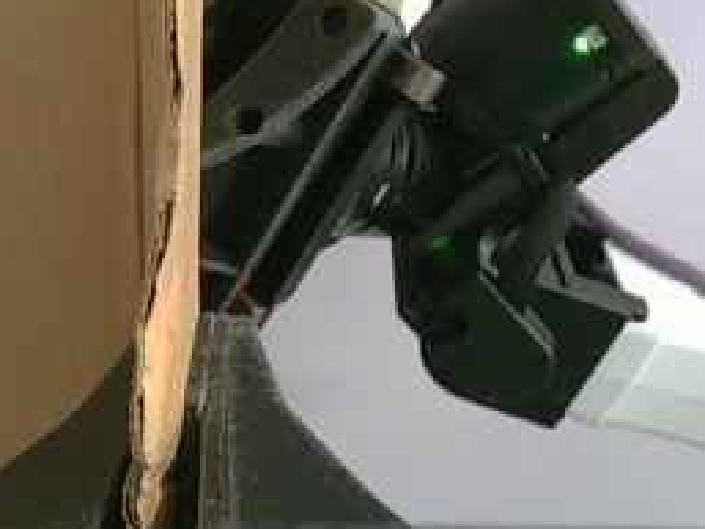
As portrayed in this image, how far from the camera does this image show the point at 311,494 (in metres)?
0.085

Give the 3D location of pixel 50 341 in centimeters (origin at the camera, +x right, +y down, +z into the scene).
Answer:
(-5.8, 1.5, 20.2)

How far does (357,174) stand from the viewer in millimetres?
286

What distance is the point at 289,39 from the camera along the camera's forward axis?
10.17 inches

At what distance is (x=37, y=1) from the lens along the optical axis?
211 mm

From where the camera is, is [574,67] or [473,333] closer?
[574,67]

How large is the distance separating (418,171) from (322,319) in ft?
1.615

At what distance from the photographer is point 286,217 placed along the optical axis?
28.8cm

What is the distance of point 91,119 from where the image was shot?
0.208 meters

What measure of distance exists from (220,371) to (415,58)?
0.551 feet

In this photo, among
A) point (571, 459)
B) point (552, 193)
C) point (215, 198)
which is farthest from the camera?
point (571, 459)

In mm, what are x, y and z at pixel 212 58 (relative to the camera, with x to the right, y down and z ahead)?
(-36, -53, 274)

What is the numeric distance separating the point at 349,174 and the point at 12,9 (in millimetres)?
104

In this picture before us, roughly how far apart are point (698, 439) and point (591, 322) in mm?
74

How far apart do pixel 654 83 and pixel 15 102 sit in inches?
8.40

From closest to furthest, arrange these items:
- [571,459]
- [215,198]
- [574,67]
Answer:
1. [215,198]
2. [574,67]
3. [571,459]

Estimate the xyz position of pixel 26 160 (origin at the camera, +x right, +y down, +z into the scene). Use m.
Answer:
(-0.065, -0.021, 0.208)

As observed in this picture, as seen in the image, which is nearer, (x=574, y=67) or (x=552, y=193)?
(x=574, y=67)

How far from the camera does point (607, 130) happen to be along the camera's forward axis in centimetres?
35.5

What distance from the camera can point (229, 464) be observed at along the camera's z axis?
0.300ft

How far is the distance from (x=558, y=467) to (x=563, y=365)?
48.3 centimetres

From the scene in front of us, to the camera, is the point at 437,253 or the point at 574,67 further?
the point at 437,253

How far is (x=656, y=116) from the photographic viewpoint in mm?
355
